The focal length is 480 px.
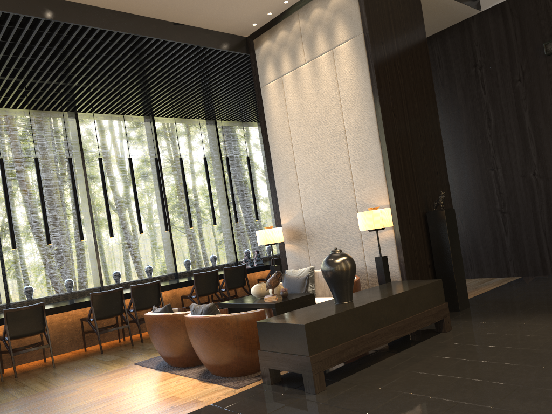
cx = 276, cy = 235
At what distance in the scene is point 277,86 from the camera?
6.72 meters

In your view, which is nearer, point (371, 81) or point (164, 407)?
point (164, 407)

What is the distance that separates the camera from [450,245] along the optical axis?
5.57 meters

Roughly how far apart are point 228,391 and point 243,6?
4.77 meters

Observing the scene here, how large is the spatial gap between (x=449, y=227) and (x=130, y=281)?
5.86 metres

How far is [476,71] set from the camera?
24.9 feet

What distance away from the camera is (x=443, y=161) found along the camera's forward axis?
20.5 feet

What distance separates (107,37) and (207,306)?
12.6 feet

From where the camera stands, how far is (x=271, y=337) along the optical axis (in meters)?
3.81

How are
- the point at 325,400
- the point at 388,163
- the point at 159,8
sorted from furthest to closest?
the point at 159,8 → the point at 388,163 → the point at 325,400

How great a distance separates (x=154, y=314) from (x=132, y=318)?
2176 mm

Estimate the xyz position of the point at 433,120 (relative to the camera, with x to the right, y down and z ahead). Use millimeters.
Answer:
(2042, -1487, 6180)

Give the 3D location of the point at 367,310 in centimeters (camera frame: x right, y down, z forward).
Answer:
(76, 63, 398)

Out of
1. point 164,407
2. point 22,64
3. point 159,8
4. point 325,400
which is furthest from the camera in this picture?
point 22,64

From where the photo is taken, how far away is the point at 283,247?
7.00m

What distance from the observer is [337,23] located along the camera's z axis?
580 cm

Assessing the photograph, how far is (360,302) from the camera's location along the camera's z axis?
4095 mm

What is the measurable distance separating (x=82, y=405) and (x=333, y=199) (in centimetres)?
371

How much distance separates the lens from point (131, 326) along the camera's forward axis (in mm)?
7529

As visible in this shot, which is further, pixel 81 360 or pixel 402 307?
pixel 81 360

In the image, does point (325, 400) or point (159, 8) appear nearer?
point (325, 400)

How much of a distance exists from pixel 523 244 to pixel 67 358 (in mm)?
6855

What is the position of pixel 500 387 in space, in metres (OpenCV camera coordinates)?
(1.45, 0.98, 3.07)
